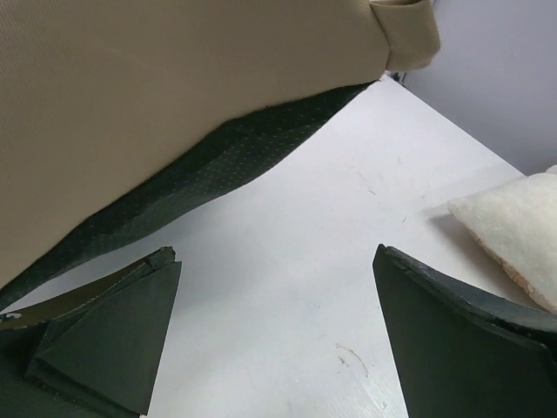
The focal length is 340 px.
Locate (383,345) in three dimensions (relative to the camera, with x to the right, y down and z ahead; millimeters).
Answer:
(123, 156, 405)

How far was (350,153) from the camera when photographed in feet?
2.008

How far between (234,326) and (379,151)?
404 millimetres

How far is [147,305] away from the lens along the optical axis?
113mm

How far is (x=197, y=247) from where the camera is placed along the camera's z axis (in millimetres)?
467

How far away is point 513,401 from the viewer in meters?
0.065

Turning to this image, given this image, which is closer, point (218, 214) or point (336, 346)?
point (336, 346)

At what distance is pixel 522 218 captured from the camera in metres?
0.431

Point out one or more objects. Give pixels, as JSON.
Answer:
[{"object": "pet tent", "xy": [157, 87]}]

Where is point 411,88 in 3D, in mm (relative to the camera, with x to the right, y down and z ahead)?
(321, -309, 833)

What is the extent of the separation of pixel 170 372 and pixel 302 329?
155 mm

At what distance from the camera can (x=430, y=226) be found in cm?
52.4

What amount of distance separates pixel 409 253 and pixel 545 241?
16.0 centimetres

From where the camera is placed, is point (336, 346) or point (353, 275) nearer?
point (336, 346)

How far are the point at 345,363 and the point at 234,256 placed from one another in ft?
0.635

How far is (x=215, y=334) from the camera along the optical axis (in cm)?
39.6

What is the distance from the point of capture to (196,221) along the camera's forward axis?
49.3cm

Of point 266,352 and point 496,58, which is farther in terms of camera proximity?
point 496,58
